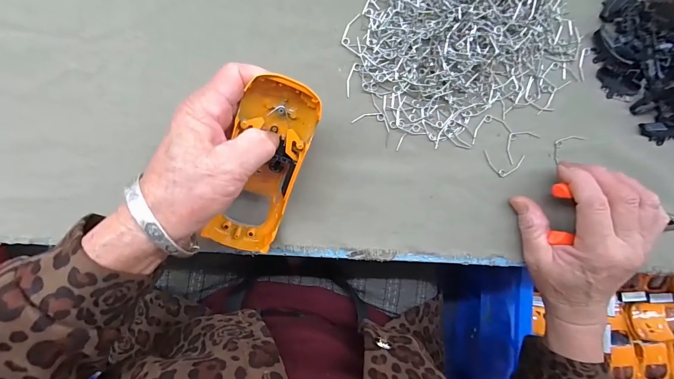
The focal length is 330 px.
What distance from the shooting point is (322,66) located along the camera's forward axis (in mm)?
276

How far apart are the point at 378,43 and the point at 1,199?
0.327m

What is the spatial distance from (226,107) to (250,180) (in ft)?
0.223

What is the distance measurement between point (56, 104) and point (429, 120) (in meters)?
0.302

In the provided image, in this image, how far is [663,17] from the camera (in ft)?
0.913

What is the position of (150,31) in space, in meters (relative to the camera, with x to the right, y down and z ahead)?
(-0.148, -0.125, 0.260)

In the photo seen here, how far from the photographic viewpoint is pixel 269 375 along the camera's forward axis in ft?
0.677

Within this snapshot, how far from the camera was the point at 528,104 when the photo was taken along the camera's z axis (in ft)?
0.950

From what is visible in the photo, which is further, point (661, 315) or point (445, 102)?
point (661, 315)

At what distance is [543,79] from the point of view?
290 millimetres

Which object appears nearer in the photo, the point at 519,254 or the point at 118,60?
the point at 118,60

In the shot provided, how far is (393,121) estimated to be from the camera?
28.1cm

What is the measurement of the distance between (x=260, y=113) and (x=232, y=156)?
2.02 inches

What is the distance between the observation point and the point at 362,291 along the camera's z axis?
39.6 centimetres

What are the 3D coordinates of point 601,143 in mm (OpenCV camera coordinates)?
(242, -42, 299)

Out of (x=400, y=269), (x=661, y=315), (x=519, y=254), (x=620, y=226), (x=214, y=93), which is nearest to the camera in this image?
(x=214, y=93)

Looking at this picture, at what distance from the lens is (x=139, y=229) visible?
0.605 ft

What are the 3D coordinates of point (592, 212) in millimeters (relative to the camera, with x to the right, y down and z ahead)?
(191, 17, 244)

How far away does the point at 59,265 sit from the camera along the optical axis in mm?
185

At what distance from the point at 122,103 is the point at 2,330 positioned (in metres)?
0.169

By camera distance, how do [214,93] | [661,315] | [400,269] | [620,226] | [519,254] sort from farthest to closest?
[661,315]
[400,269]
[519,254]
[620,226]
[214,93]

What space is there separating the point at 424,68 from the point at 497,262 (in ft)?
0.607

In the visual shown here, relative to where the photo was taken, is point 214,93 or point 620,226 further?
point 620,226
